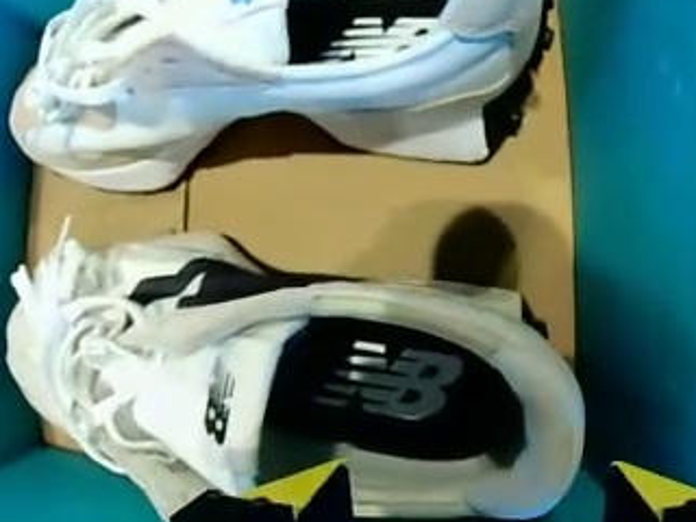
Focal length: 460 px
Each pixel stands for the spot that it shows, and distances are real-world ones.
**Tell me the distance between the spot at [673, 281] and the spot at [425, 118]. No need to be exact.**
Roughly 12 centimetres.

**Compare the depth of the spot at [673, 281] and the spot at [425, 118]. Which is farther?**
My answer is the spot at [425, 118].

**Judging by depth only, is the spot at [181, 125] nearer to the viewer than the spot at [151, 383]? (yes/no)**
No

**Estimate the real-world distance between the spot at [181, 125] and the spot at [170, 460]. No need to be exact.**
roughly 13 centimetres

